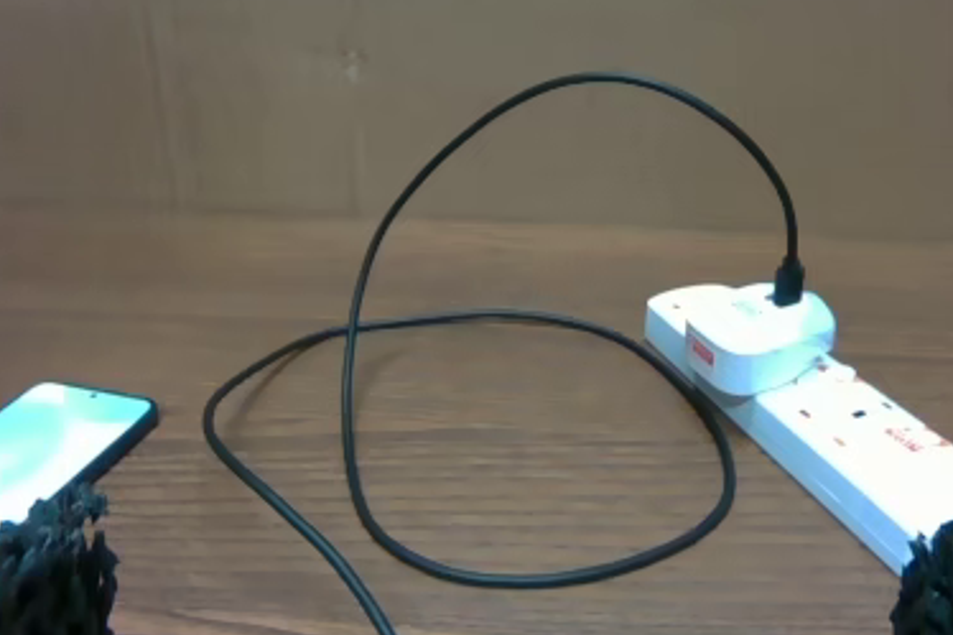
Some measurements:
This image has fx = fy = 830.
| the phone at pixel x=64, y=429 sideways correction | left: 8.7 inches |
| the phone at pixel x=64, y=429 z distance from camera | 15.4 inches |
